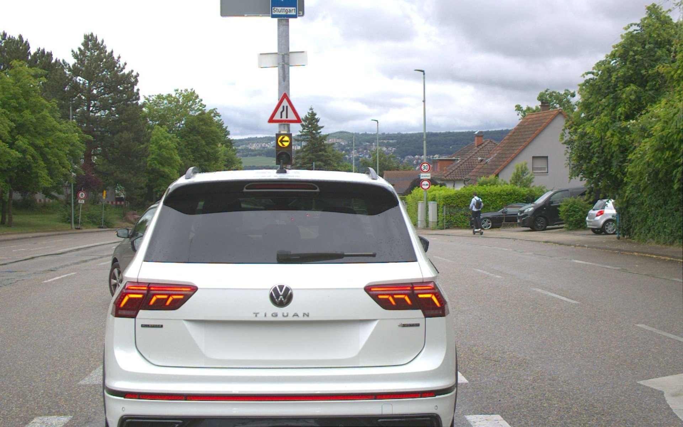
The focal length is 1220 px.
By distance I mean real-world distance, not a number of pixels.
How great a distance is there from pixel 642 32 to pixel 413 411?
128 feet

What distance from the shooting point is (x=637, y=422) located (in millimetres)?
8378

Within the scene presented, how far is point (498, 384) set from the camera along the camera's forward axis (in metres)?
9.81

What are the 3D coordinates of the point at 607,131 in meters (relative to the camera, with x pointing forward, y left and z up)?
(40.80, -8.97, 2.59)

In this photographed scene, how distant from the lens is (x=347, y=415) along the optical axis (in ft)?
17.9

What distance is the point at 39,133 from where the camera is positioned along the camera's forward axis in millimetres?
74344

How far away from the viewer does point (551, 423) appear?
8213 millimetres

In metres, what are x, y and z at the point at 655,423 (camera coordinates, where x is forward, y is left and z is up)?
(8.31, -2.16, -1.45)

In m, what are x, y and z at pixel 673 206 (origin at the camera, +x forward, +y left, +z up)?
(37.21, -10.21, 0.09)

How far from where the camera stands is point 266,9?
94.7 ft

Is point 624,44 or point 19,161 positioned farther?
point 19,161

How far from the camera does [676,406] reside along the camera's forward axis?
8.94m

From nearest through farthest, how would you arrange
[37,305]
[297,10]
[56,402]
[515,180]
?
[56,402] → [37,305] → [297,10] → [515,180]

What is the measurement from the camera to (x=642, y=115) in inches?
1607

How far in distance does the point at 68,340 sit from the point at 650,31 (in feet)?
109

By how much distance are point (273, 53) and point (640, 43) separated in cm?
1729

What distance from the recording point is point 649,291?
66.1 ft

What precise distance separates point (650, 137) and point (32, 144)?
45.8 metres

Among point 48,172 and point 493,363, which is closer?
point 493,363

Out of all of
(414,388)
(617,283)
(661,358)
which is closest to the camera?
(414,388)

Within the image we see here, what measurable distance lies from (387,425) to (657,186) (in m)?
34.1

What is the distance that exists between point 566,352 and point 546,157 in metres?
62.5

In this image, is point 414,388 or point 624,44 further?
point 624,44
